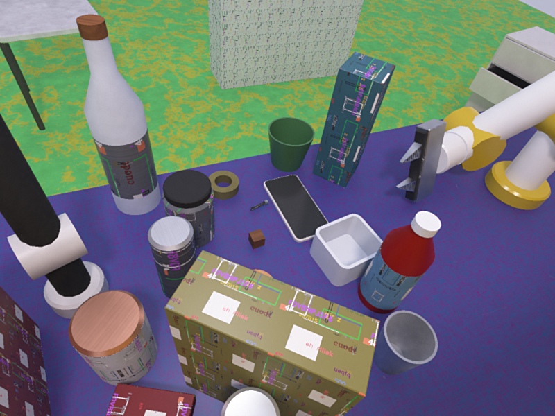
Q1. What's the range from the camera to the jar @ <191, 202>, in centimetres? Just the number.
A1. 48.7

Q2. Can you tell how far the point at <98, 46> is from the camera, in centimetres? Just the number.
A2. 41.3

Q3. Is the cup @ <405, 342> or is the can @ <114, 336> the farther one from the camera?
A3. cup

Q4. What's nearer the camera in this picture, the point at <159, 243> or the bin @ <346, 247>?
A4. point at <159, 243>

Q5. Please report the distance between the lens and the point at <418, 160>. [centimetres] Just the number.
A5. 62.7

